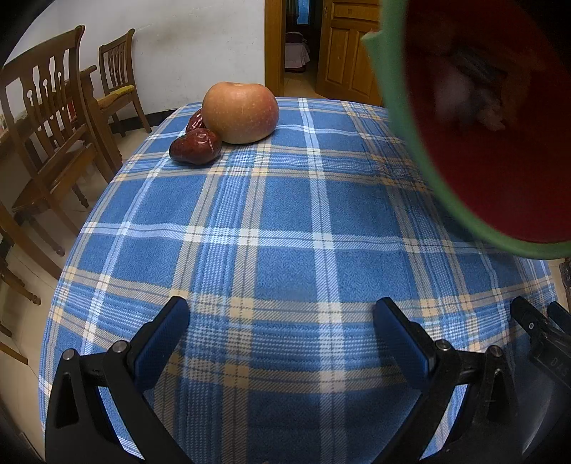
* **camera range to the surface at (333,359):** 97 mm
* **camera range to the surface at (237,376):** 91 mm
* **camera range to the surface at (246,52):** 1002 mm
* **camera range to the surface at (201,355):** 96 mm
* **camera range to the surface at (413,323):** 79 mm
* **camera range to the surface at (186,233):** 142 mm
